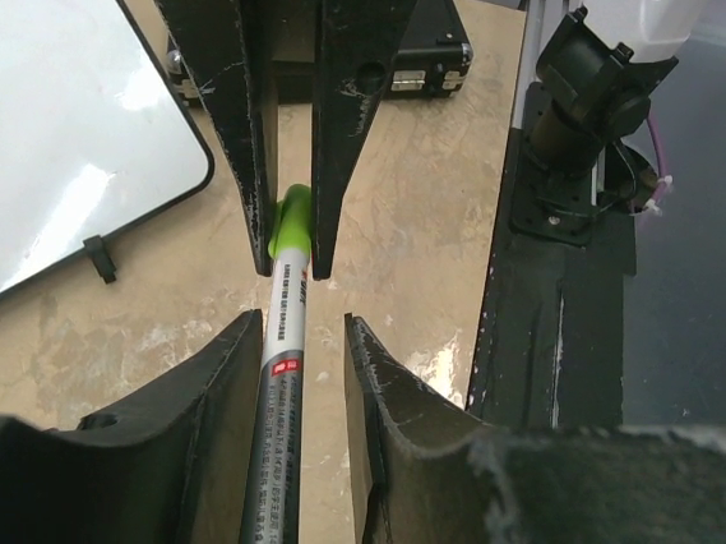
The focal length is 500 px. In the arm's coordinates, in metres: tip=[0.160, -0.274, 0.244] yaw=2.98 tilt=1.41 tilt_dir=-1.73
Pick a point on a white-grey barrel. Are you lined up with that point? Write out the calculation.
White-grey barrel: at (281, 378)
Going straight down, the gripper lands at: (302, 323)
Offset right in the picture ≈ -0.004 m
Offset up in the picture ≈ -0.024 m
Picture right, in the arm's axes = (cos(yaw), sin(yaw)) = (cos(2.98), sin(2.98)) = (-0.987, 0.161)
Picture up, in the arm's axes = (-sin(yaw), cos(yaw)) = (-0.161, -0.987)
Move = offset right × picture right + offset up × picture up = -0.004 × (-0.987, 0.161) + (-0.024) × (-0.161, -0.987) = (0.008, 0.023) m
Goal = tip + move = (0.160, -0.274) + (0.008, 0.023) = (0.168, -0.251) m
Length of the move = √(0.008² + 0.023²) = 0.024 m
Lined up (within 0.02 m)? 0.024 ≥ 0.02, so no
